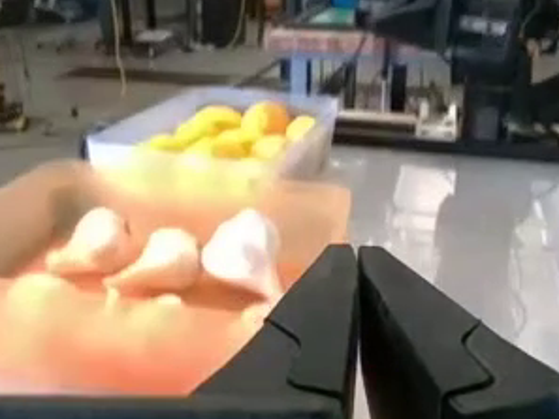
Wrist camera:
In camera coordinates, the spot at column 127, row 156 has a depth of 52.4 centimeters.
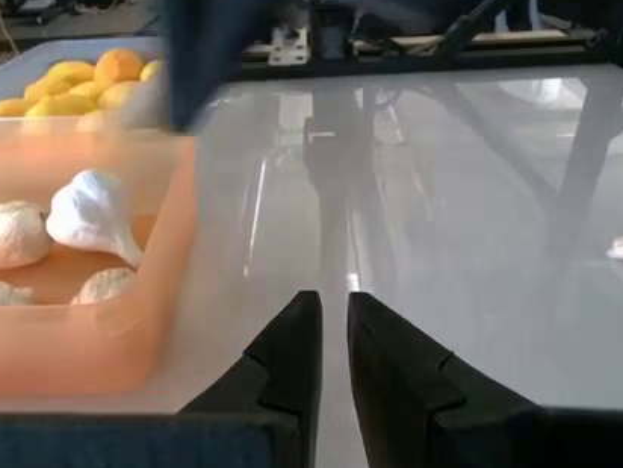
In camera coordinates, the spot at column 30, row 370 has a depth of 22.4 centimeters.
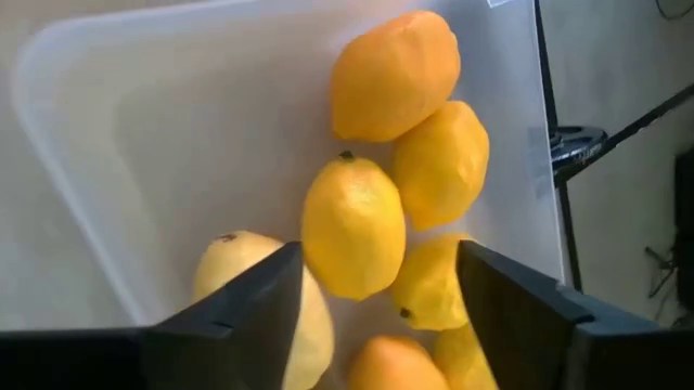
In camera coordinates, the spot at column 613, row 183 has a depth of 192.7 centimeters.
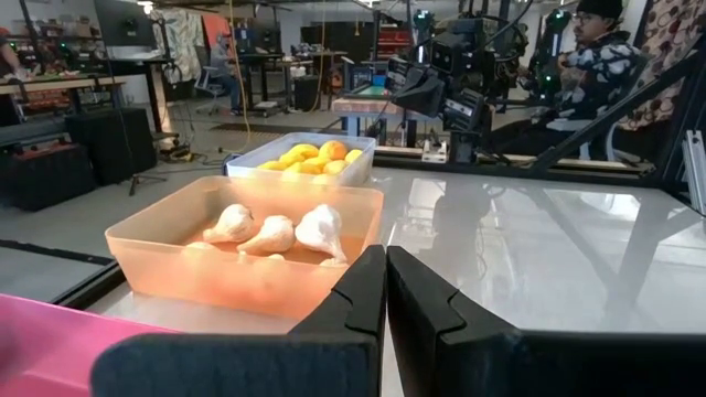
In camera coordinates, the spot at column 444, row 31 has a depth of 56.8 centimeters.
